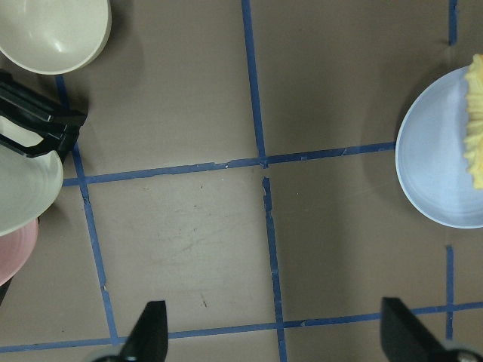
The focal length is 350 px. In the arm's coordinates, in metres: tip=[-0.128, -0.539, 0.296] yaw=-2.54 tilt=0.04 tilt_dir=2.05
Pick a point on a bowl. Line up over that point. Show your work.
Bowl: pixel (432, 165)
Going straight down, the gripper lands at: (255, 189)
Error right in the picture: about 0.227 m
Error up in the picture: about 0.029 m
Picture right, in the arm's axes = (cos(yaw), sin(yaw)) = (cos(-2.54), sin(-2.54)) = (-0.824, -0.566)
Picture up, in the arm's axes = (-sin(yaw), cos(yaw)) = (0.566, -0.824)
Move = error right * picture right + error up * picture up = 0.227 * (-0.824, -0.566) + 0.029 * (0.566, -0.824) = (-0.171, -0.152) m
Target = tip + move = (-0.128, -0.539) + (-0.171, -0.152) = (-0.299, -0.691) m
Length of the move = sqrt((-0.171)^2 + (-0.152)^2) = 0.229 m
Lined up before the move (within 0.02 m)? 0.229 >= 0.02, so no
